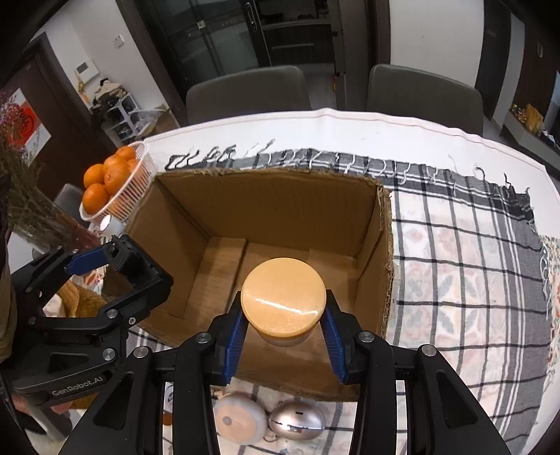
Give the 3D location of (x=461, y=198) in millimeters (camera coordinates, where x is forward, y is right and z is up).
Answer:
(280, 315, 76)

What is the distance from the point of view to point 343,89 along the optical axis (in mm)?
1222

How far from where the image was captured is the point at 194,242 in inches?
11.26

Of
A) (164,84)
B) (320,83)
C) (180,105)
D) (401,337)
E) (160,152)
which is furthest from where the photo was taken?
(320,83)

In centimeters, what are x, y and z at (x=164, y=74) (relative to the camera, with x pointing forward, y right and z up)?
(104.7, -87.5, 123.2)

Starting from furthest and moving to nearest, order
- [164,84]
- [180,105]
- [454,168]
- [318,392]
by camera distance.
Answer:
[180,105], [164,84], [454,168], [318,392]

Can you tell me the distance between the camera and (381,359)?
0.063 m

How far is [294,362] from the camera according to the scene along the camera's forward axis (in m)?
0.215

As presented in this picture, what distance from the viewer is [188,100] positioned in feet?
1.645

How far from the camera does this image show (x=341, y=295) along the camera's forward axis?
0.247m

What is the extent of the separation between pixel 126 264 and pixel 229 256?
18.2 centimetres

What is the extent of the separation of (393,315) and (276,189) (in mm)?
202

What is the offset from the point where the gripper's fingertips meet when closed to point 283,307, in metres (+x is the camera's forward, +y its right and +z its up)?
(-0.039, -0.001, 0.008)

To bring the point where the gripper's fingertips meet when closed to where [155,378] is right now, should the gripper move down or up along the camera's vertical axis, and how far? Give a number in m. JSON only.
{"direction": "down", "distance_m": 0.017}

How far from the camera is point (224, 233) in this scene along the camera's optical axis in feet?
0.979

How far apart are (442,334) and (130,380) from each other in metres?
0.308

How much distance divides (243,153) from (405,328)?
42.3 cm

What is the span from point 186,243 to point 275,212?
13.7 centimetres

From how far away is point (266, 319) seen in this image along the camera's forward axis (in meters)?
0.088

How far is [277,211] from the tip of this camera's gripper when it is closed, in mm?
106

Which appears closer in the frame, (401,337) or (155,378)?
(155,378)

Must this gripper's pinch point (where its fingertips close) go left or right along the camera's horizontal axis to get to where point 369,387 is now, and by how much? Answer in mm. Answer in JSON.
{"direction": "right", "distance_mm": 26}

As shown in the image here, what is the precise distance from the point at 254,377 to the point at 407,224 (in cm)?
28.5

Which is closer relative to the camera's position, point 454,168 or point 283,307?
point 283,307

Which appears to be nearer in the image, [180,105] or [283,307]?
[283,307]

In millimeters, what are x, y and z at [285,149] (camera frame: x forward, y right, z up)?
(401, 5, 181)

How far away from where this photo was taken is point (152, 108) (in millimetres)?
1275
